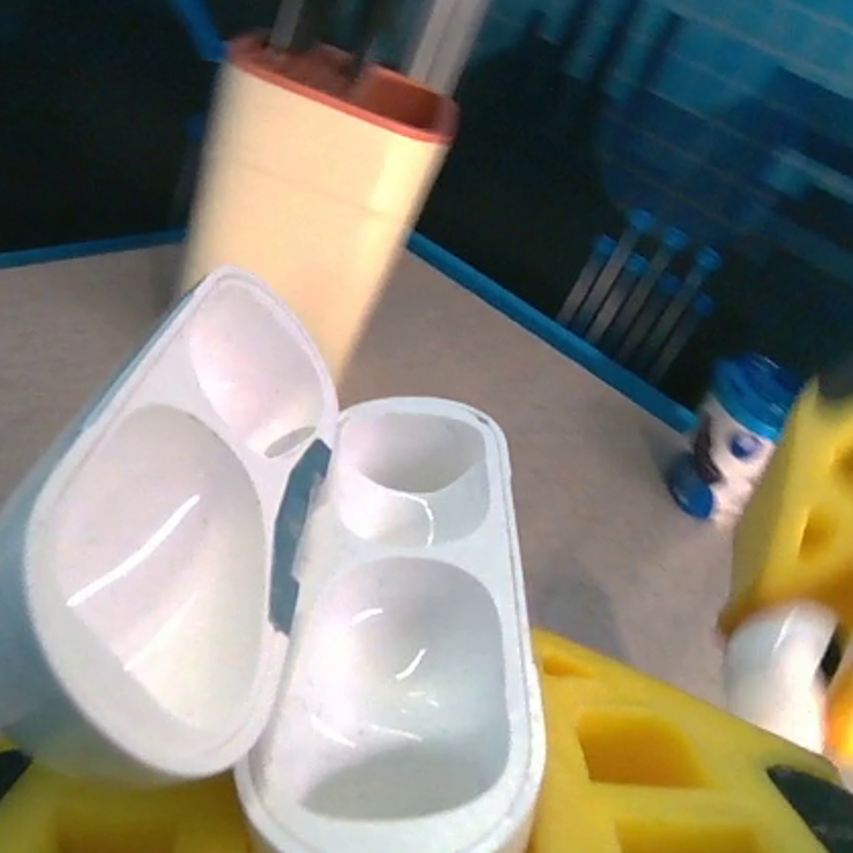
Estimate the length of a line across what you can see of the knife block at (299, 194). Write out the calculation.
Actual span ~ 12.8 cm
Edge pixels: (202, 150), (404, 243)
Span in the image = sqrt((404 - 202)**2 + (243 - 150)**2) = 222 px
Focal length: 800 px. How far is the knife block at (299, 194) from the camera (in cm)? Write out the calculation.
Distance = focal length * actual span / span in the image = 800 * 12.8 / 222 = 46.1 cm
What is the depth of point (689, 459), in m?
0.599
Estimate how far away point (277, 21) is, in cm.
45.3
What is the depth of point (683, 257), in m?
0.747
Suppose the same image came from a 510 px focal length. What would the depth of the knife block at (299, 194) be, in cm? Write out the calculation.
Distance = focal length * actual span / span in the image = 510 * 12.8 / 222 = 29.4 cm
